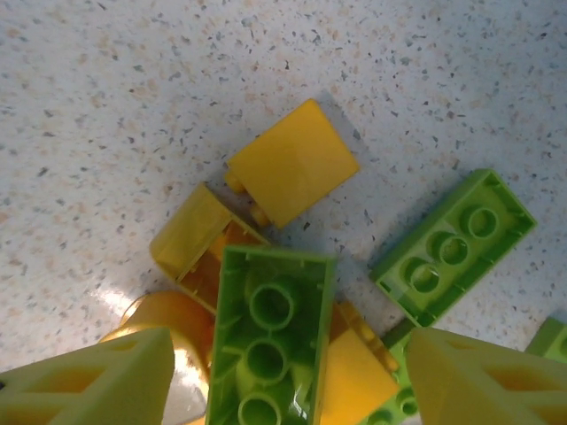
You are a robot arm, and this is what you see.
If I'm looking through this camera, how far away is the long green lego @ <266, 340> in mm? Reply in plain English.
Somewhere near 98 mm.
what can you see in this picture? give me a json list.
["green toy bricks", "yellow toy bricks", "shiny rounded yellow piece", "yellow gripper fingers", "speckled surface"]
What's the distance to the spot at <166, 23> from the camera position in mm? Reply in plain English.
Its depth is about 128 mm.
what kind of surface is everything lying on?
it's a pale surface with small dark and brownish speckles.
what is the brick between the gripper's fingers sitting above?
some of the yellow pieces
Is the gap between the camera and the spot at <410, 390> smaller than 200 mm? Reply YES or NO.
YES
